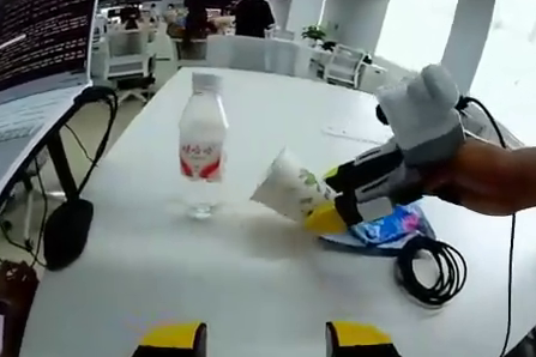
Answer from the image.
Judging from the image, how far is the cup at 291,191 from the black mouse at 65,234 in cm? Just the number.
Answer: 26.6
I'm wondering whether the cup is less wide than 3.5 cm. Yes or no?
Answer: No
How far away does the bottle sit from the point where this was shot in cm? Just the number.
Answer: 22.9
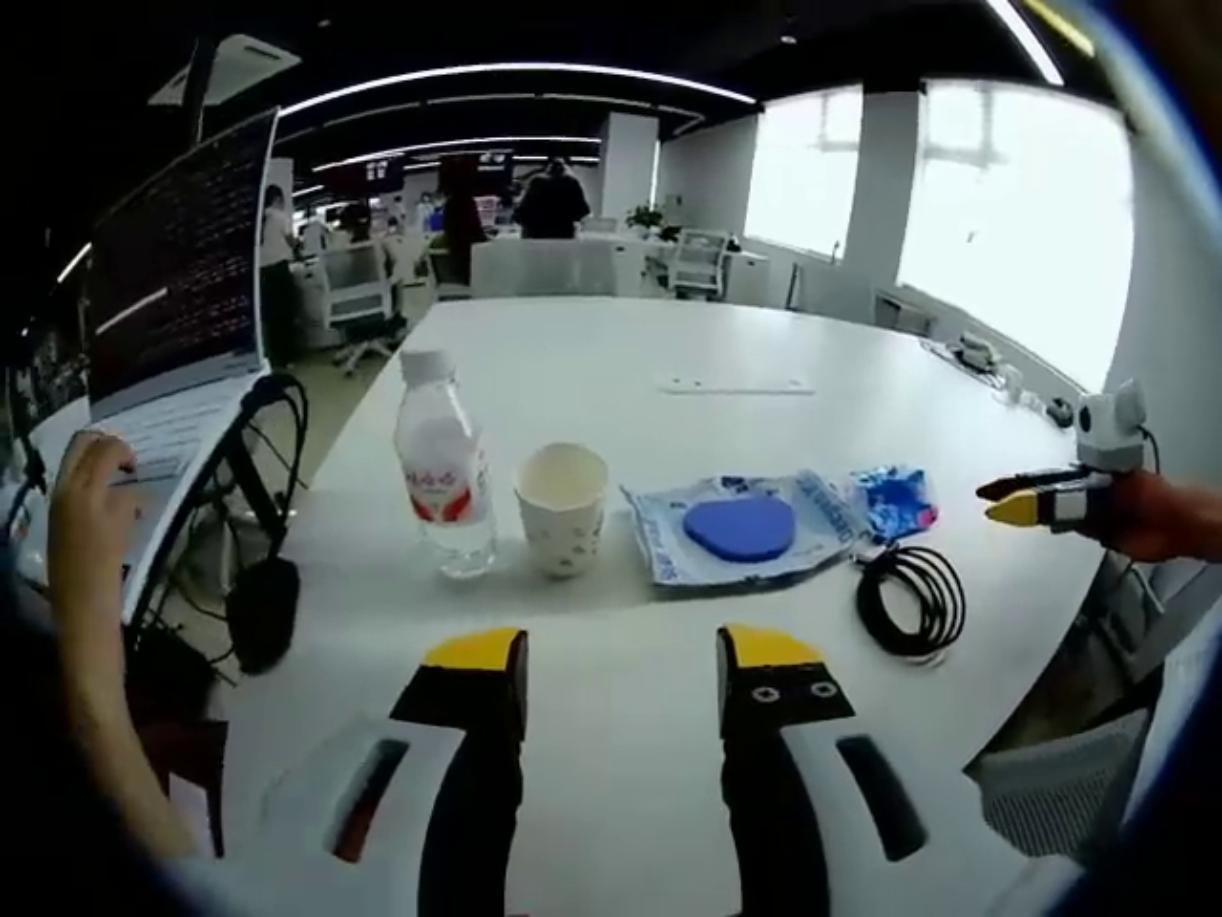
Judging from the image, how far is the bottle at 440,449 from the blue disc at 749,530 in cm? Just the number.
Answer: 25.4
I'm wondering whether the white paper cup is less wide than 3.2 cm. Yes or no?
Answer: No
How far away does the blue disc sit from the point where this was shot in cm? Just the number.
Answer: 33.4
